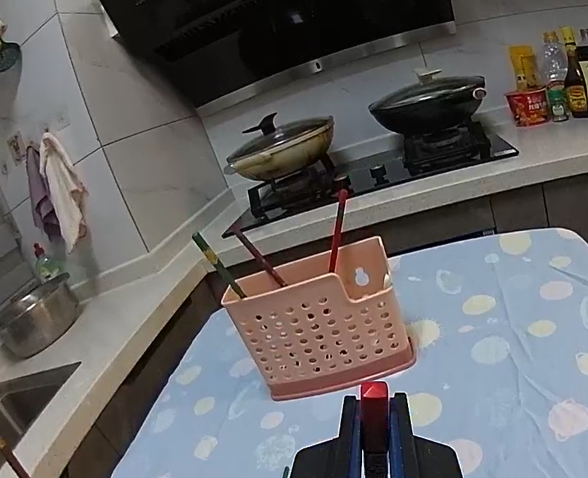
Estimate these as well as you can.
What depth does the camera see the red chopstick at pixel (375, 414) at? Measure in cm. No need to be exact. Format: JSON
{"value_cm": 10}
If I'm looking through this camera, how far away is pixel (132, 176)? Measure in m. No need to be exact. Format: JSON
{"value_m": 1.11}
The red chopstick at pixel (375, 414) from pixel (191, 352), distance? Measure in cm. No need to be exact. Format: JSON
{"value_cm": 68}
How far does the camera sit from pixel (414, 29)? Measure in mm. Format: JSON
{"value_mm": 1206}
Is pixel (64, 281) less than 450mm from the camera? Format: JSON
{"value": false}
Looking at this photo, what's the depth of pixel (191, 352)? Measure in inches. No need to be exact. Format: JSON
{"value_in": 29}
